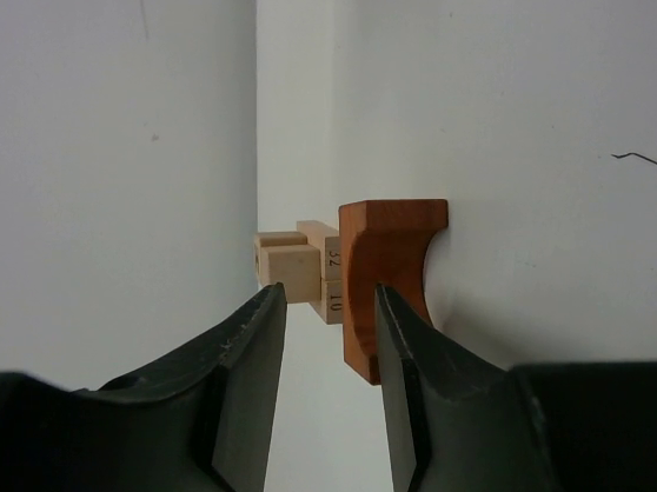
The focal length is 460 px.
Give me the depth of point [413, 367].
Maybe 8.2 cm.

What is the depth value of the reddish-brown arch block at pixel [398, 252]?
16.3 cm or so.

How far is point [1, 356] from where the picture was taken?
65.8 cm, roughly.

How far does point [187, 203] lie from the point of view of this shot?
67.5 cm from the camera.

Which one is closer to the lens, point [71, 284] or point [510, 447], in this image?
Point [510, 447] is in front.

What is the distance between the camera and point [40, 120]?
Around 60.7 cm.

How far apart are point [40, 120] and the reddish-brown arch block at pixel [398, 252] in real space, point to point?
It comes to 61.9 cm.

